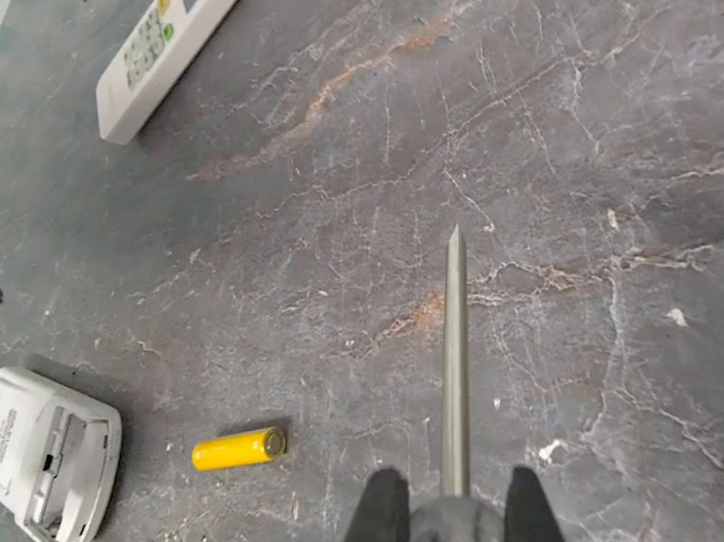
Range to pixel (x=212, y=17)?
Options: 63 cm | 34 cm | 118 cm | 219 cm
34 cm
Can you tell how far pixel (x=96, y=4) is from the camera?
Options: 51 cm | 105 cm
51 cm
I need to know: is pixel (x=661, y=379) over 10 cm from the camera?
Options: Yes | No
Yes
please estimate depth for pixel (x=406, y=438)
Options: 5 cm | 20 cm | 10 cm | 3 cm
20 cm
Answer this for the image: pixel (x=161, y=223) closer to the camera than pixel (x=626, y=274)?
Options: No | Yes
No
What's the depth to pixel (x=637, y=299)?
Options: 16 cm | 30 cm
16 cm
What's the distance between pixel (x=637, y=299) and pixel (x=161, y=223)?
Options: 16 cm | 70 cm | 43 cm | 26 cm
26 cm
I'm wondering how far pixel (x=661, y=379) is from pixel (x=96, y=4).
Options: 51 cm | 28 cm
51 cm
